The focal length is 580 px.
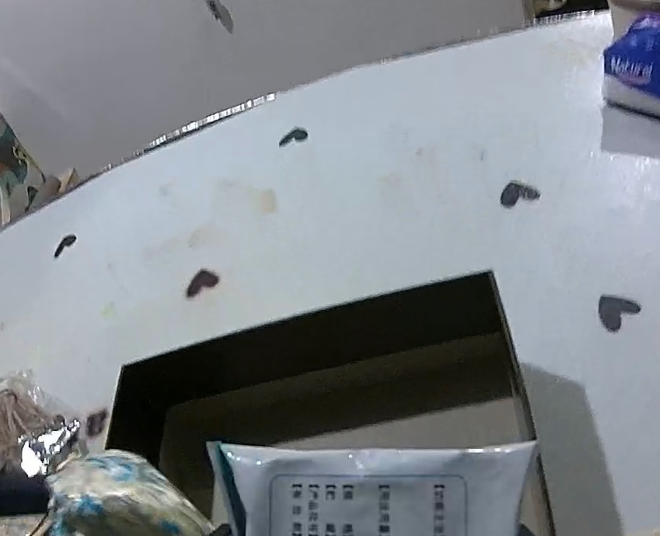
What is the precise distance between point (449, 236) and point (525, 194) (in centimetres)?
6.1

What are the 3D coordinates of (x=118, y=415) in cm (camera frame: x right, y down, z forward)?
(-11.0, 7.1, 27.6)

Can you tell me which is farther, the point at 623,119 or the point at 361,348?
the point at 623,119

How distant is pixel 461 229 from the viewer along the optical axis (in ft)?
1.211

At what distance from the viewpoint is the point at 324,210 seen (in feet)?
1.415

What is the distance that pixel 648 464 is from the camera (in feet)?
0.740

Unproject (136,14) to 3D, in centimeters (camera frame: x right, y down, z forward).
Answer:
(-39.5, -53.5, 106.5)

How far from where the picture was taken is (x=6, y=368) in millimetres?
463

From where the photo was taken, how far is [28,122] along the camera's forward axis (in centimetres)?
118.9

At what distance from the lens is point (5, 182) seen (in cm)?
113.1

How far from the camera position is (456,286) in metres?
0.253

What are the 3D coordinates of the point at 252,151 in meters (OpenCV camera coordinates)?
(-0.072, -0.110, 0.530)

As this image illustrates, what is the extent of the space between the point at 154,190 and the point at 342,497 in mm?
483

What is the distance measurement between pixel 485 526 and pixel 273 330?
0.173 m

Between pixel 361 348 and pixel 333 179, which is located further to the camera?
pixel 333 179

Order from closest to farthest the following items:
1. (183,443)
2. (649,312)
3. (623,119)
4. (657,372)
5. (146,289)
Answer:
1. (657,372)
2. (649,312)
3. (183,443)
4. (623,119)
5. (146,289)

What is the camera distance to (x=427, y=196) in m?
0.402

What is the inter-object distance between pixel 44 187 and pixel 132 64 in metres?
0.368

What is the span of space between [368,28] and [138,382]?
1013 mm

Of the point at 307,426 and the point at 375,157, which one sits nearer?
the point at 307,426

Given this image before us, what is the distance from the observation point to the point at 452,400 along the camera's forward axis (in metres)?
0.283

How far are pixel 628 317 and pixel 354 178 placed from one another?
23.5 cm

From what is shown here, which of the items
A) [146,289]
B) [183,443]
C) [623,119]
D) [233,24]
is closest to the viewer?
[183,443]
